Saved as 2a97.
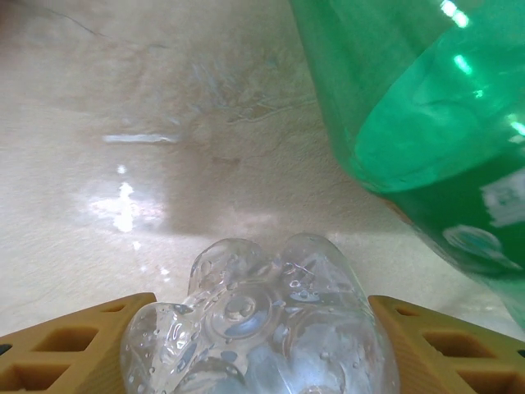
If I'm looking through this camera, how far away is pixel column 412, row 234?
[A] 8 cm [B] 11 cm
[B]
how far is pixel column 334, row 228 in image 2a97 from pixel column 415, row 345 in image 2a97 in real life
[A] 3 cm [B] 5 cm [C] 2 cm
[B]
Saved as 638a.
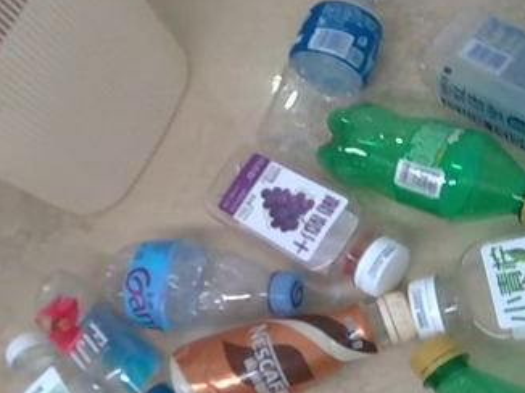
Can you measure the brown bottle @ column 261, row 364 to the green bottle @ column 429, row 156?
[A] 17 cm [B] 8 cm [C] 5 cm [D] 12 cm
[A]
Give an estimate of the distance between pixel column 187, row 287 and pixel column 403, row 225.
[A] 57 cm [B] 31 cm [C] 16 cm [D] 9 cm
[C]
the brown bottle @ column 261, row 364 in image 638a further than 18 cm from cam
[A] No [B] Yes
[B]
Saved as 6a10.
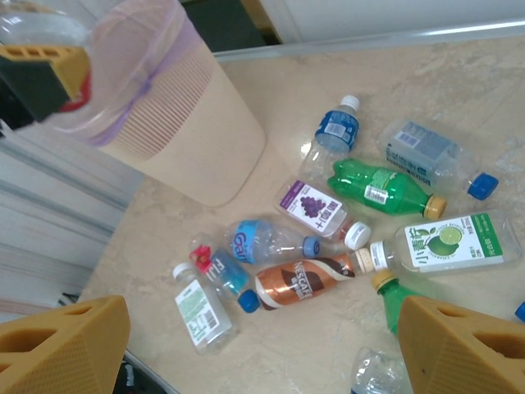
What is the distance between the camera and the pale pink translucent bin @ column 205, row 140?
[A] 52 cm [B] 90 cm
[A]
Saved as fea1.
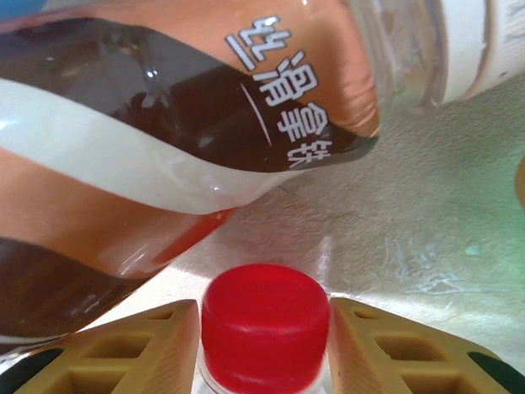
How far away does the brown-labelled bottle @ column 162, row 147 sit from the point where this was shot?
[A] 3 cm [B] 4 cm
[B]
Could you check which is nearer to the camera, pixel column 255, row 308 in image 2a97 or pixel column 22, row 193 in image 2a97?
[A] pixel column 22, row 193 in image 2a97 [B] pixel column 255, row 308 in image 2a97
[B]
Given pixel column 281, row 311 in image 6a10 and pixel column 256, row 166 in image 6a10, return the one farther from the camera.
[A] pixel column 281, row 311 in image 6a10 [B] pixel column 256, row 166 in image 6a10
[B]
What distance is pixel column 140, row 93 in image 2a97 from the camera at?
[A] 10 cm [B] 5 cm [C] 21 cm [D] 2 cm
[A]
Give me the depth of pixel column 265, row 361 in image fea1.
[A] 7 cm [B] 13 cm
[A]
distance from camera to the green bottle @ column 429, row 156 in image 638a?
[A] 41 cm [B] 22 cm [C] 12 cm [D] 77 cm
[A]
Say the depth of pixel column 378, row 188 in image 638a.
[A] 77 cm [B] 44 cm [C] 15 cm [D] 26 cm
[B]
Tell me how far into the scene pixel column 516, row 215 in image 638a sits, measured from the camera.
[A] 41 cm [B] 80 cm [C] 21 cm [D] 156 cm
[A]
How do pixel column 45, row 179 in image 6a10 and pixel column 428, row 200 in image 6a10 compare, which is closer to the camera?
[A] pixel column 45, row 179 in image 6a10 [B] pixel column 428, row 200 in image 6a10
[B]
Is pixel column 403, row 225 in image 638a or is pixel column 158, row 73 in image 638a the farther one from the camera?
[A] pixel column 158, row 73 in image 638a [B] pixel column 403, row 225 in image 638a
[A]
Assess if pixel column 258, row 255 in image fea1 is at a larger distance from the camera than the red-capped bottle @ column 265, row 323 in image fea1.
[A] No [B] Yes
[B]
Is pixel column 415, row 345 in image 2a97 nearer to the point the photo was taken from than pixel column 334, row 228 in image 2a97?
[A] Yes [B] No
[A]
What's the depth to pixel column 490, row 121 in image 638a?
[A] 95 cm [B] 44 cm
[B]
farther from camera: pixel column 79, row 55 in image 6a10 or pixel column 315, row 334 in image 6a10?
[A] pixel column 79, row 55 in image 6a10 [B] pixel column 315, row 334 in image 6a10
[B]
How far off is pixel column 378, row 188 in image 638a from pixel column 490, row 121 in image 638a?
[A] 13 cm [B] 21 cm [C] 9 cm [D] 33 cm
[C]
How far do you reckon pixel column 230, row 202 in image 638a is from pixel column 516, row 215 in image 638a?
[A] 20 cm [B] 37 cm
[A]
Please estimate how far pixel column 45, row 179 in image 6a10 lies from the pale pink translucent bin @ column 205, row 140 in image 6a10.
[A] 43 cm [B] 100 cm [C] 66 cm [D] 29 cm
[A]
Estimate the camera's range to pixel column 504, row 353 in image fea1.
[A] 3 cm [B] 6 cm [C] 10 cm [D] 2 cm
[C]
